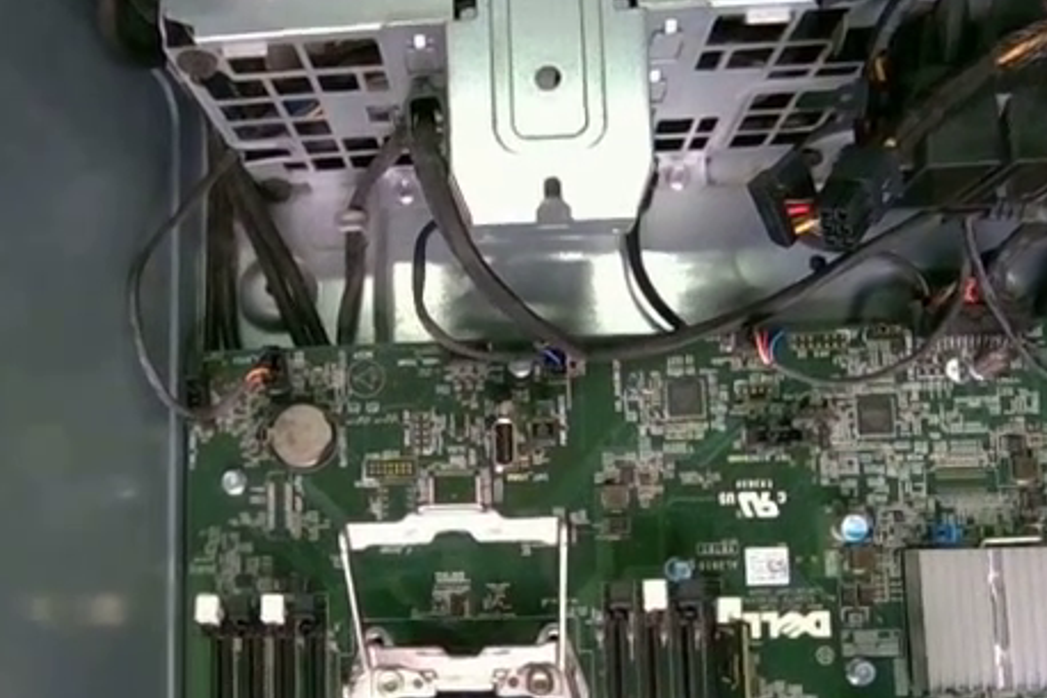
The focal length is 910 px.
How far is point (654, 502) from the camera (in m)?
0.28
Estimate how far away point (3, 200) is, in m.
0.19
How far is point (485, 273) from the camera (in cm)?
23.4
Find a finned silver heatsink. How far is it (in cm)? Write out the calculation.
Position in the image: (995, 616)
Edges: (990, 545), (998, 691)
Span in the image = sqrt((998 - 990)^2 + (691 - 545)^2) = 146 px
Actual span ≈ 4.2 cm
Distance = focal length * actual span / span in the image = 910 * 4.2 / 146 = 26.2 cm
